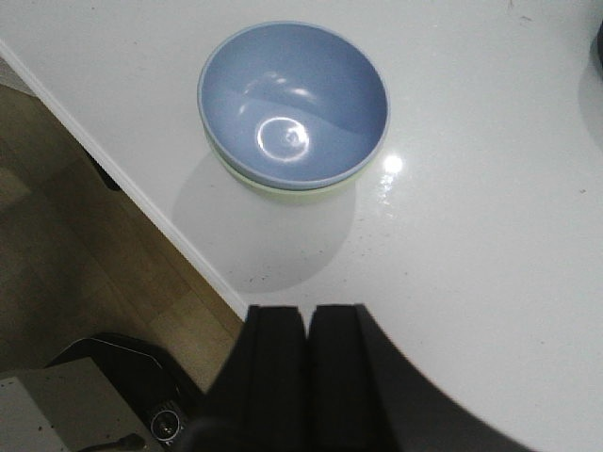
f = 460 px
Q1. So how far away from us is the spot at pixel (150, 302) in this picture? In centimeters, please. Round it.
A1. 110 centimeters

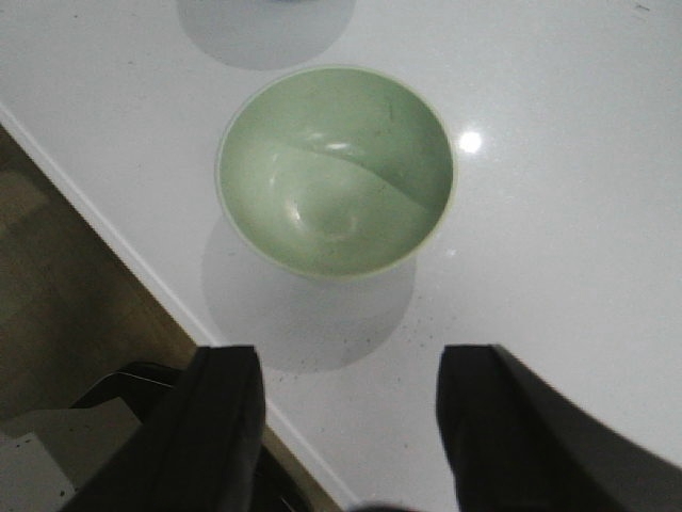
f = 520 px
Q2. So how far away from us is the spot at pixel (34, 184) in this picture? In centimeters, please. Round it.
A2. 121 centimeters

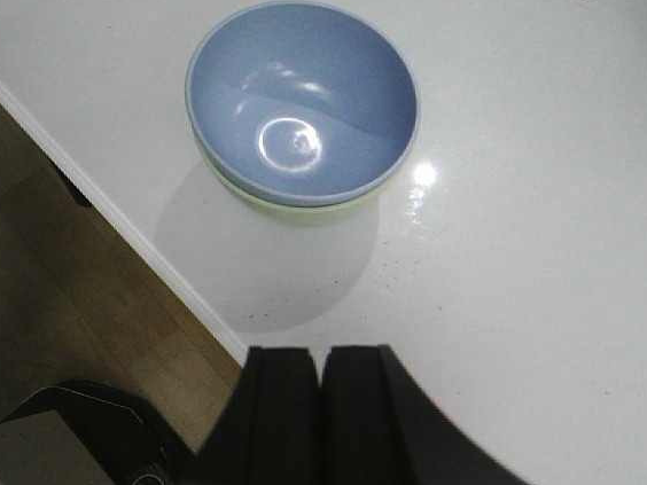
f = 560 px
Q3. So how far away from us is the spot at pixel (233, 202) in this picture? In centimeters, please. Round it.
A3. 37 centimeters

